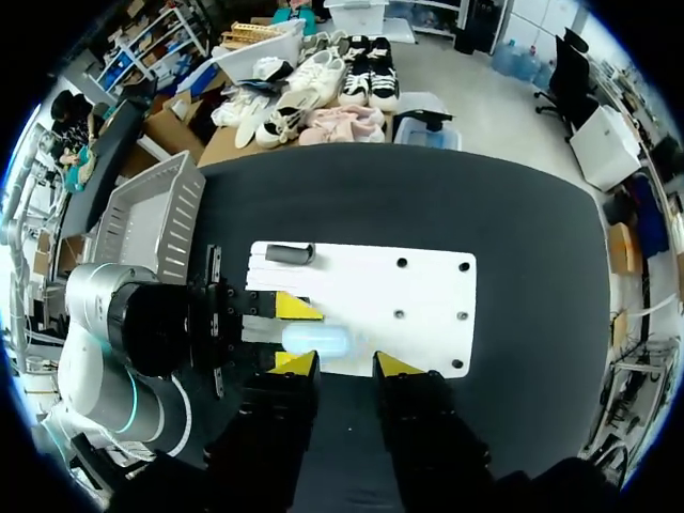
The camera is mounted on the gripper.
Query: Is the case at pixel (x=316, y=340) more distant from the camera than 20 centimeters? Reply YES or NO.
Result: NO.
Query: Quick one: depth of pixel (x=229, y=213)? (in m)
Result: 0.321 meters.
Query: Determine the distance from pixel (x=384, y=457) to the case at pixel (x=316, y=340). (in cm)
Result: 24.5 centimeters.
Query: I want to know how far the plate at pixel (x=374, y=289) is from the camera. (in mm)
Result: 265 millimeters.
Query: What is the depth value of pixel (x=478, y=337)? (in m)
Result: 0.245 meters.
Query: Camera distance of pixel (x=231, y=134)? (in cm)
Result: 66.5 centimeters.
